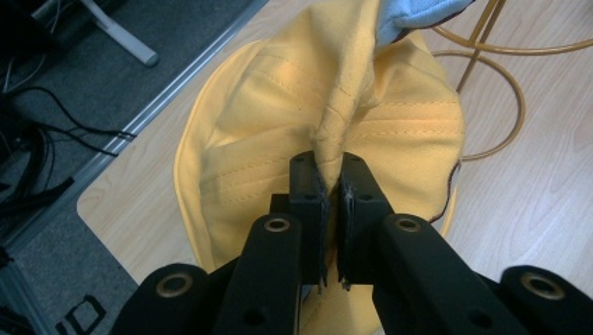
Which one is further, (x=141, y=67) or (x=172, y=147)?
(x=141, y=67)

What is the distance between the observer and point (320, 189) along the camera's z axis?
88 millimetres

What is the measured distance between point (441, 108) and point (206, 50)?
53.84 inches

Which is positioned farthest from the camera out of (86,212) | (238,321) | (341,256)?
(86,212)

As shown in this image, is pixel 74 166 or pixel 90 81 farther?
pixel 90 81

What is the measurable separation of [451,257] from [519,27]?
1.602 ft

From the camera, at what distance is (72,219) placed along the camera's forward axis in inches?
44.22

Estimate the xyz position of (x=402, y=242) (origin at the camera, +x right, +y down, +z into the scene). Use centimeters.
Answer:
(2.3, 1.6, 6.6)

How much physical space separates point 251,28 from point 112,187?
0.319 m

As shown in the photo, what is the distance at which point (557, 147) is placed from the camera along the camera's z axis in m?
0.339

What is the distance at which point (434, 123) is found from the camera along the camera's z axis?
0.129m

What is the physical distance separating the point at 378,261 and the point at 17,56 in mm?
1972

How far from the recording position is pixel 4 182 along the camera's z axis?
48.21 inches

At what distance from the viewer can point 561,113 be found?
35.4 cm

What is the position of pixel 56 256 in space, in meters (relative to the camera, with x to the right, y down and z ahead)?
(-0.860, 0.317, 1.079)

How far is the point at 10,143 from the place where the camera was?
1.254 metres

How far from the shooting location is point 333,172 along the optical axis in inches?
3.82

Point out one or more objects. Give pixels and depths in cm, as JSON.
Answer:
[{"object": "yellow hat", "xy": [327, 112], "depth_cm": 9.6}]
